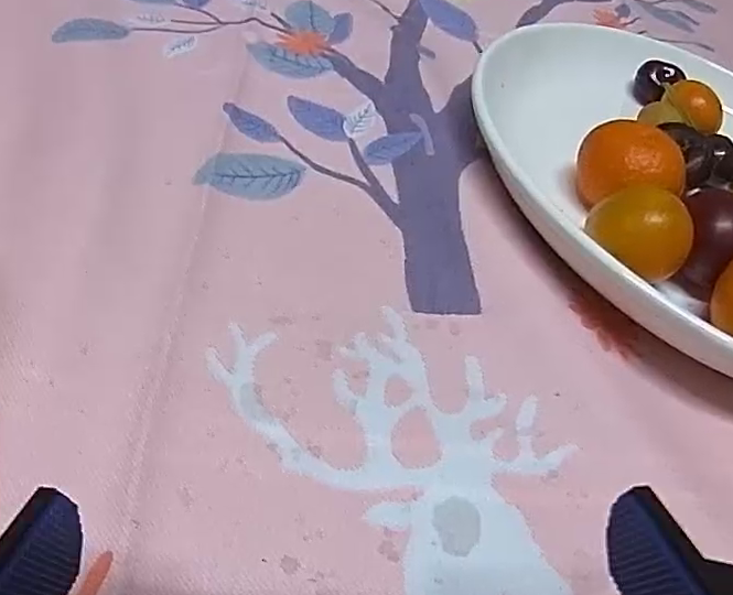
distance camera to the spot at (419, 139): 28.1 cm
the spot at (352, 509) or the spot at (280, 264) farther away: the spot at (280, 264)
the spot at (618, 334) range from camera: 22.7 cm
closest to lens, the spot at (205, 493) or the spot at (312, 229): the spot at (205, 493)
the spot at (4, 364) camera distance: 17.6 cm
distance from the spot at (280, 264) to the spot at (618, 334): 11.9 cm
